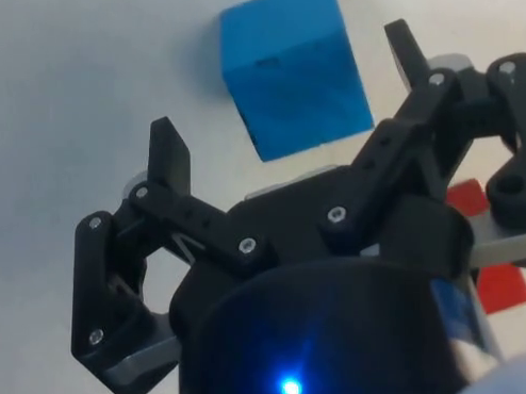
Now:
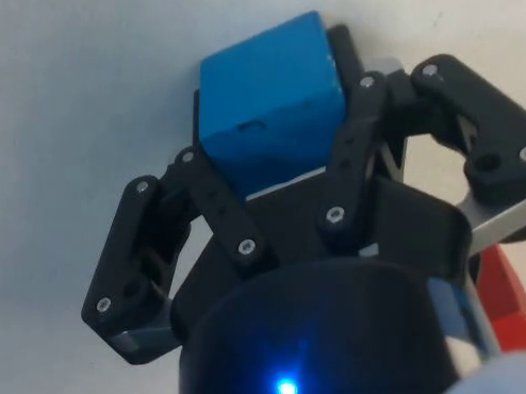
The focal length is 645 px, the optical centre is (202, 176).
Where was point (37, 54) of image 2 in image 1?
[86, 1]
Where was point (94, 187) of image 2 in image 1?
[125, 132]
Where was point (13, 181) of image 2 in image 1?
[51, 124]
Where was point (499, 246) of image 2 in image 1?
hidden
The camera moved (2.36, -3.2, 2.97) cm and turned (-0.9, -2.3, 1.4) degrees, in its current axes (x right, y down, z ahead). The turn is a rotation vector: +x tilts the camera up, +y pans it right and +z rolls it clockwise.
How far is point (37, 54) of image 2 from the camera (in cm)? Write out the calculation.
Same point in image 1: (86, 1)
Lens distortion: small
Without the rotation = (86, 1) rotated by (0.9, 2.3, -1.4) degrees = (108, -6)
Parallax in x = 108 - 37 = 71 px
Pixels from centre = 108 - 202 = -94 px
Depth = (focal length × move right - pixels from centre × move ahead) / parallax = (645 × 2.36 - (-94) × 2.97) / 71 = (1522.2 - (-279.18)) / 71 = 1801.38 / 71 = 25.4 cm
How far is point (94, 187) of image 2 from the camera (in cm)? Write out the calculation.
Same point in image 1: (125, 132)
Lens distortion: small
Without the rotation = (125, 132) rotated by (0.9, 2.3, -1.4) degrees = (150, 124)
Parallax in y = 124 - 187 = -63 px
Pixels from centre = 124 - 176 = -52 px
Depth = (focal length × move down - pixels from centre × move ahead) / parallax = (645 × (-3.2) - (-52) × 2.97) / (-63) = (-2064 - (-154.44)) / (-63) = -1909.56 / (-63) = 30.3 cm
